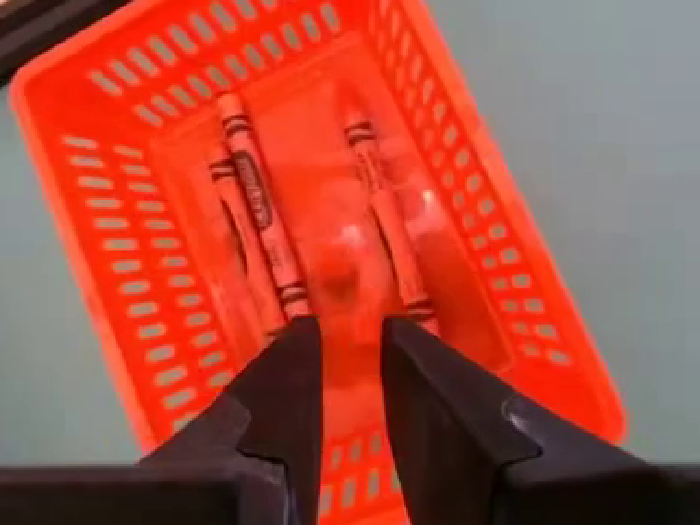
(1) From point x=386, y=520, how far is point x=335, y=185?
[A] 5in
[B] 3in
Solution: A
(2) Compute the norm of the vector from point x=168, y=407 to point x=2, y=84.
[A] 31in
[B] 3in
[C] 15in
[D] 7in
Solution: D
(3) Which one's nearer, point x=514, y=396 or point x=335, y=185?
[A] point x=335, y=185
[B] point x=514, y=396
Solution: B
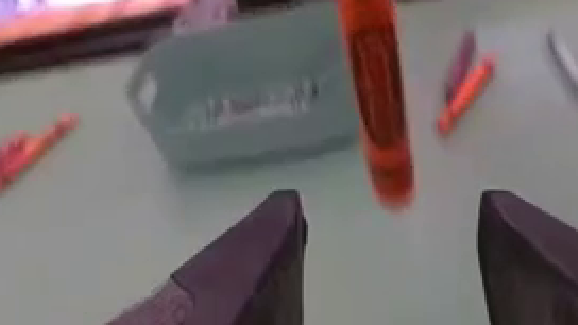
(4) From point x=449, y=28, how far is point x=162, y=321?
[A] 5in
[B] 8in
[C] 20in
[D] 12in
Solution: C
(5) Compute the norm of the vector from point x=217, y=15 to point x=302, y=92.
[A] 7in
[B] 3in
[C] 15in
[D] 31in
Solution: A
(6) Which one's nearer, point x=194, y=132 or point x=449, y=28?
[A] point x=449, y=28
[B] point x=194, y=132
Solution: B
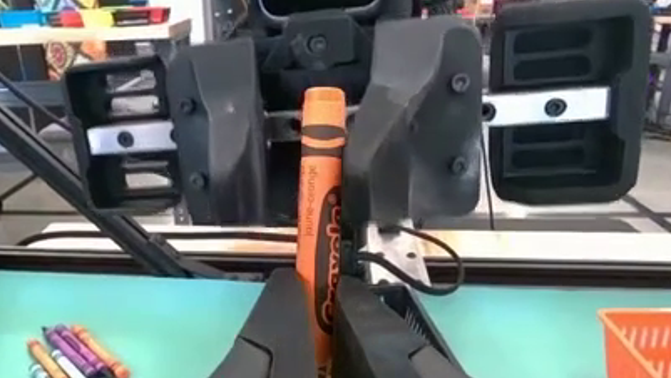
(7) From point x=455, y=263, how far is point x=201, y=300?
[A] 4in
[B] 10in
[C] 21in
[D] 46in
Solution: B
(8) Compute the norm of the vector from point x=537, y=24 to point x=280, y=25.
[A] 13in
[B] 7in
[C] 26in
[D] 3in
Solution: D
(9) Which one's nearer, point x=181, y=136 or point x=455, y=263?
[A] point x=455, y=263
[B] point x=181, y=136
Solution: B
